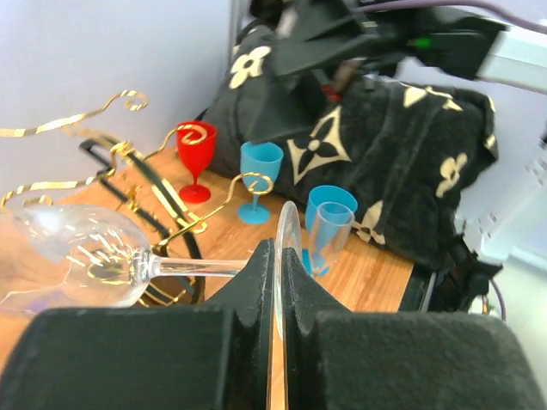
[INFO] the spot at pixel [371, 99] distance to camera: 65.7 centimetres.
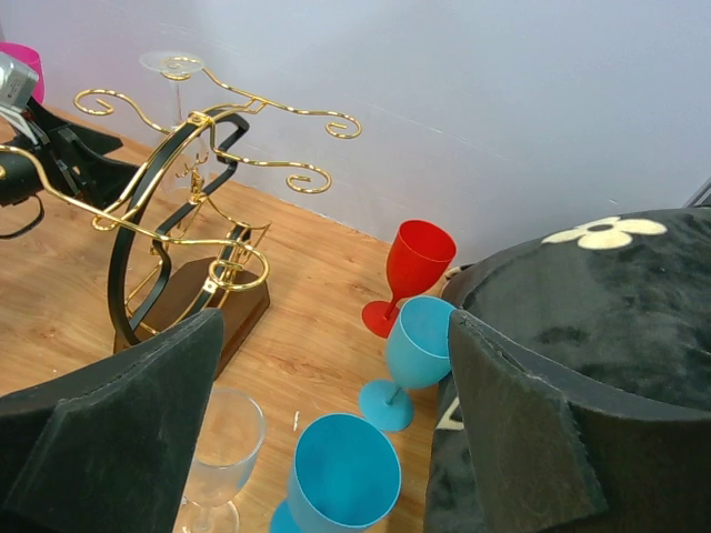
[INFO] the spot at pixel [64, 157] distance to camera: 43.7 centimetres.
